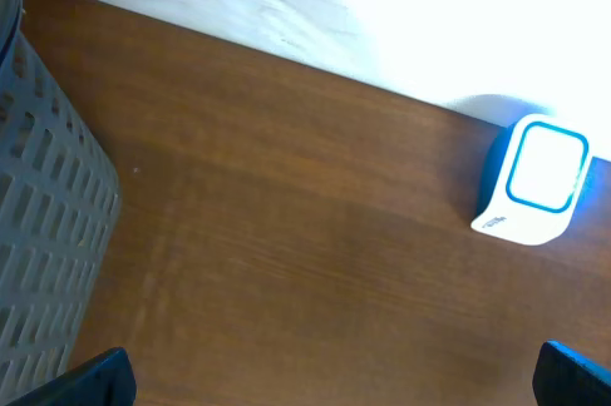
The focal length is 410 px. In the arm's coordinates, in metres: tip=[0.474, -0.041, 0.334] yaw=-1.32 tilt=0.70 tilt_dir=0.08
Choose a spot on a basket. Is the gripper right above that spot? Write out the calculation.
Basket: pixel (28, 203)
Where the gripper would land: (288, 330)
Offset right in the image ~ -0.171 m
Offset up in the image ~ 0.080 m
Image right, in the arm's axes = (cos(yaw), sin(yaw)) = (cos(-1.32), sin(-1.32)) = (0.248, -0.969)
Image up, in the arm's axes = (-sin(yaw), cos(yaw)) = (0.969, 0.248)
Move = offset right * image right + offset up * image up = -0.171 * (0.248, -0.969) + 0.080 * (0.969, 0.248) = (0.035, 0.186) m
New position = tip + move = (0.474, -0.041) + (0.035, 0.186) = (0.509, 0.145) m
Distance to move = sqrt(0.035**2 + 0.186**2) = 0.189 m
Lined up (within 0.02 m)? 0.189 >= 0.02, so no
